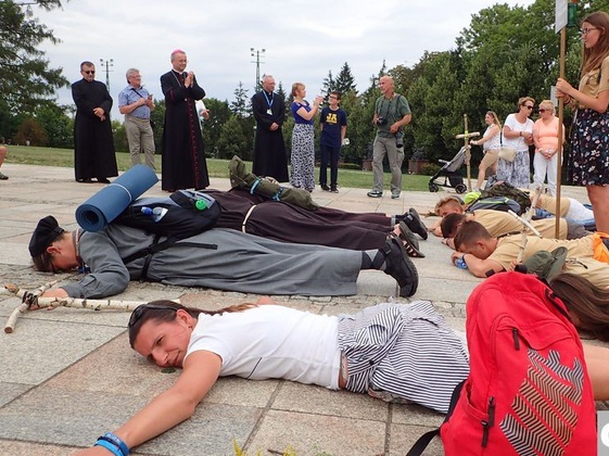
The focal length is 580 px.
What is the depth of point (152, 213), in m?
3.939
